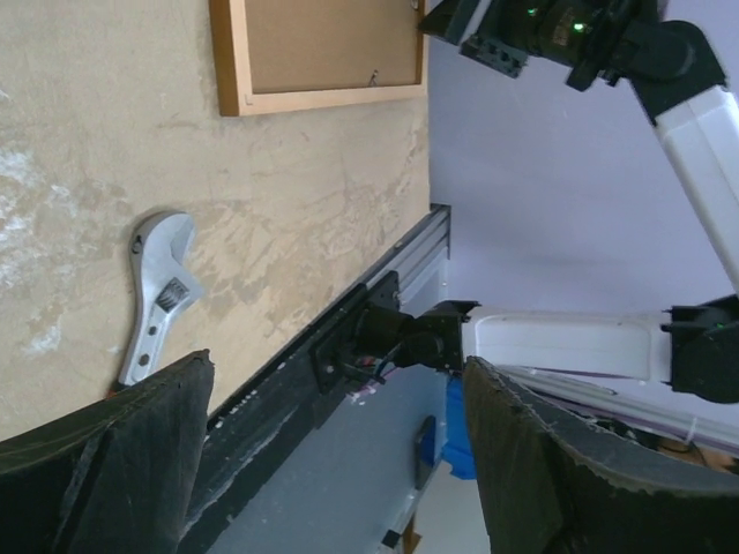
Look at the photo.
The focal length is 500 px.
[request] Is my hand nearer to the adjustable metal wrench at (168, 287) or to the plain cork-brown backing board at (300, 49)?
[reply] The adjustable metal wrench
